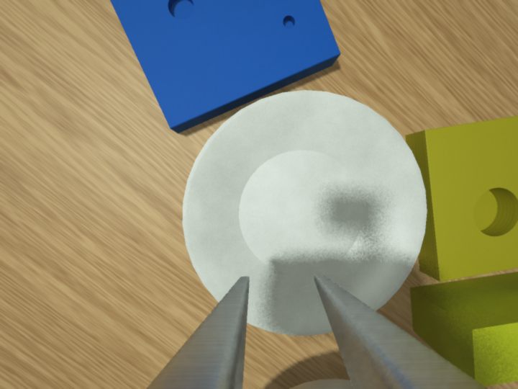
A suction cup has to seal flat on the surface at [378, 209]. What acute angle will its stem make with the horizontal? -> 65°
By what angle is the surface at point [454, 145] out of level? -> 0°
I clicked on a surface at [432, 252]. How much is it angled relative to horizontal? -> 90°
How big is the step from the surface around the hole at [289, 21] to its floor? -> 5 mm
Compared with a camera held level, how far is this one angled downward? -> 85°
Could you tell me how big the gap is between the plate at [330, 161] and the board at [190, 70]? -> 9 mm
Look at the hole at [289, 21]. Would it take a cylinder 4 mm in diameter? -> yes
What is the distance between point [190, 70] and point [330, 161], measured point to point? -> 117 mm
